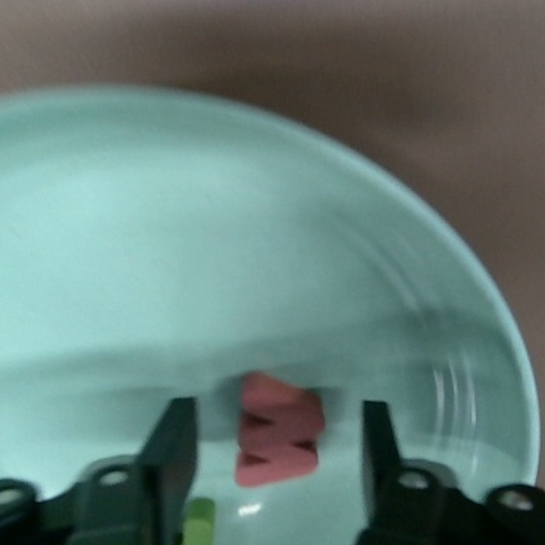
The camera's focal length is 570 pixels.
- Camera distance of the green plate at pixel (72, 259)? Measure in m. Reply in plain English.
- About 0.148 m.
- Tell me the horizontal and vertical moves to align the end effector with the green plate. Measure in m. Reply in plain English.
- Move 0.054 m left and 0.052 m up to align with the green plate.
